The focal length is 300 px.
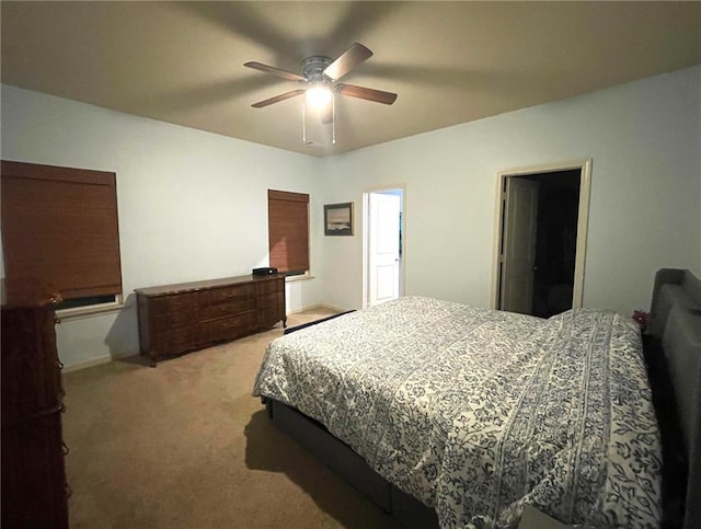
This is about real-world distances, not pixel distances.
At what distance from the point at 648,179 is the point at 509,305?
5.49ft

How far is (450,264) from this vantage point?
3658mm

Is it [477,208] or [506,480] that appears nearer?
[506,480]

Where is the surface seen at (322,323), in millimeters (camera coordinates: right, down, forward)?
(-220, 466, 2361)

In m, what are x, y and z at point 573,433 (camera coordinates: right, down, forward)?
(0.72, 0.55, 0.97)

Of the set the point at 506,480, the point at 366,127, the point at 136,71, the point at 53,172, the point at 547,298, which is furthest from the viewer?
the point at 547,298

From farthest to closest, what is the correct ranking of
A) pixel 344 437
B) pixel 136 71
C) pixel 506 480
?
pixel 136 71 → pixel 344 437 → pixel 506 480

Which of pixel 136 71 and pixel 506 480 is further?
pixel 136 71

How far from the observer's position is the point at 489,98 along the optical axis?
2754 mm

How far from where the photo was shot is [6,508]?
0.99 m

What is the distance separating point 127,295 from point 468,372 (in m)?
3.44

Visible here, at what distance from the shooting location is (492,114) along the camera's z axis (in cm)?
315

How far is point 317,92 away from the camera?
217 cm

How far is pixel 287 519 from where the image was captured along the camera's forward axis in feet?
4.79

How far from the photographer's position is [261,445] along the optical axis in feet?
6.42

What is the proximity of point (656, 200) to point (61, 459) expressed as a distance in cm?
396

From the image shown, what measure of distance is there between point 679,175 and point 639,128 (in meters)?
0.48

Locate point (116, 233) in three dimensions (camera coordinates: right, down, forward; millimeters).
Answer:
(-2410, -316, 3088)

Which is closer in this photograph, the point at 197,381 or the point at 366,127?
the point at 197,381

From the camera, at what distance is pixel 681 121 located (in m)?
2.28

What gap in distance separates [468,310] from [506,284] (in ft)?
3.46

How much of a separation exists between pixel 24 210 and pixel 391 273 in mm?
4438

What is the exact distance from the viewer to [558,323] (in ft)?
6.31
